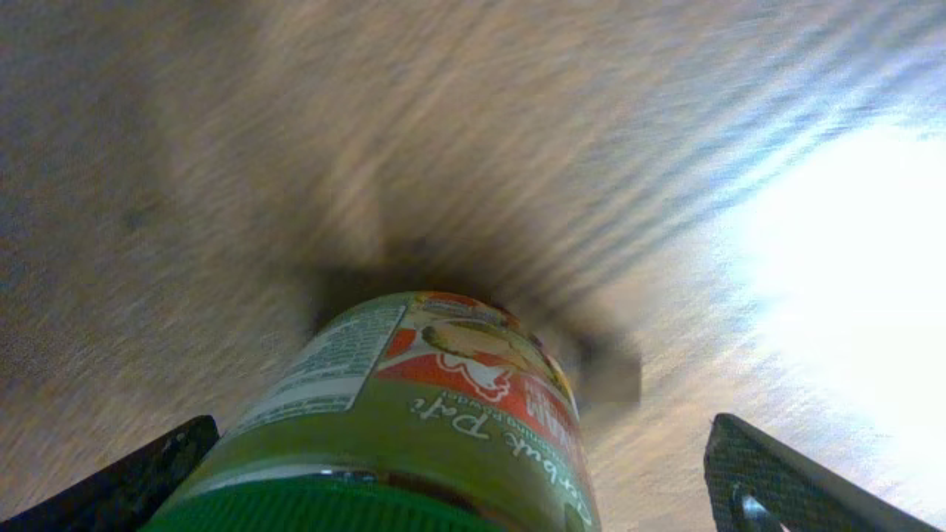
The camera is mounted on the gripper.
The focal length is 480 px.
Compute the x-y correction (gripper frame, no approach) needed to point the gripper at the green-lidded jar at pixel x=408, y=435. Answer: left by 0.7 centimeters and up by 2.5 centimeters
